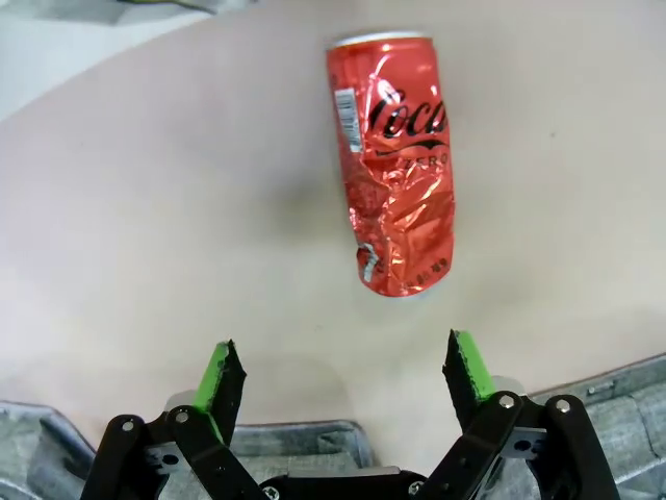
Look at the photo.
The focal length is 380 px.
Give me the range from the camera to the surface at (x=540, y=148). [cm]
Around 19.3 centimeters.

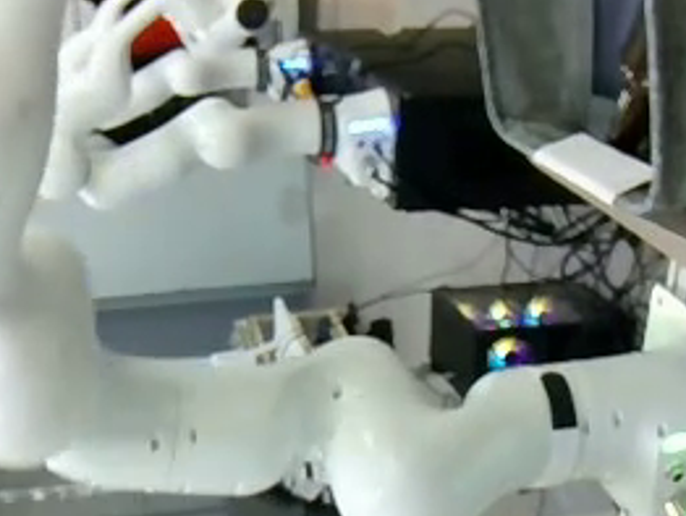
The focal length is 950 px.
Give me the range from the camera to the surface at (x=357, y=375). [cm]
Around 78.3 centimeters.

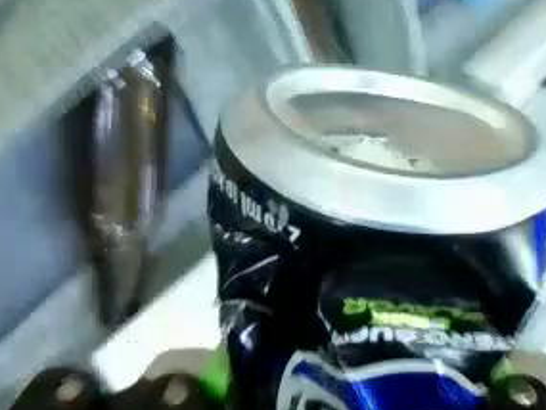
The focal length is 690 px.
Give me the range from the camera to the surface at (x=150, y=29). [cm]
Around 24.5 centimeters.

